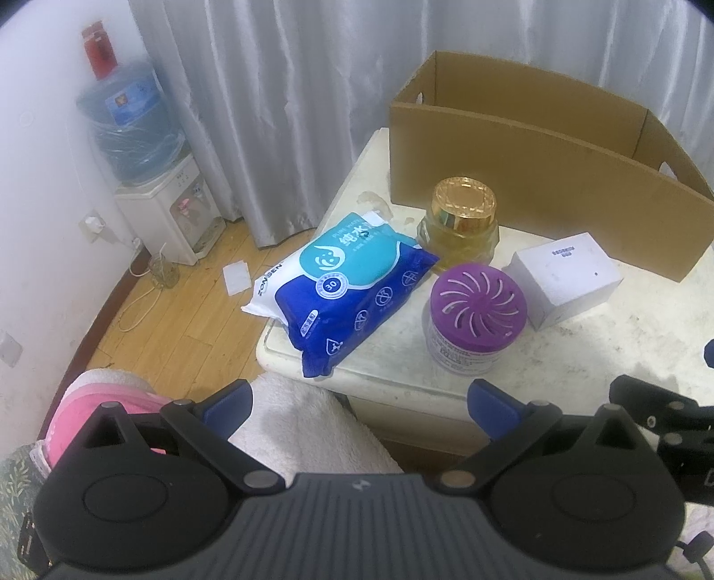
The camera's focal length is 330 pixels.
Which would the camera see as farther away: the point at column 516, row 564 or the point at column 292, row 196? The point at column 292, row 196.
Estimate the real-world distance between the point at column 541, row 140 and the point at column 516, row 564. 0.291 m.
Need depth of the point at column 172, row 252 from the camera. 1.047 m.
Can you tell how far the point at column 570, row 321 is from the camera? 0.239 m.
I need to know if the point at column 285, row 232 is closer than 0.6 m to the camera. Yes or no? No.
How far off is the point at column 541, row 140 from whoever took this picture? 0.225 m.
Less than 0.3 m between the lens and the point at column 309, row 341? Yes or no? Yes.
